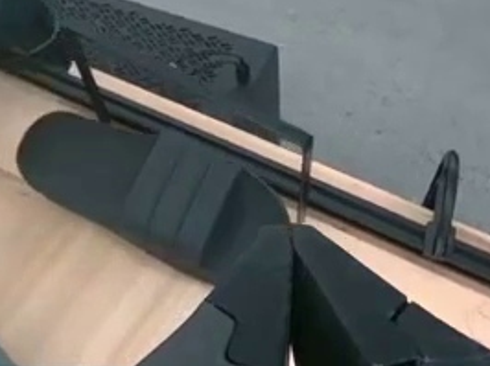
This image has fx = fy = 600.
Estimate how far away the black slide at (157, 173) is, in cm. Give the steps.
Real size ≈ 8.7 cm
Edges: (124, 235), (180, 134)
Size in pixels = sqrt((180 - 124)^2 + (235 - 134)^2) = 115 px
Distance from the camera = focal length * real size / size in pixels = 600 * 8.7 / 115 = 45.4 cm
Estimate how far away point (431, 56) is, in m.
1.71
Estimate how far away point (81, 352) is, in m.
0.44
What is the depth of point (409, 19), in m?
1.79
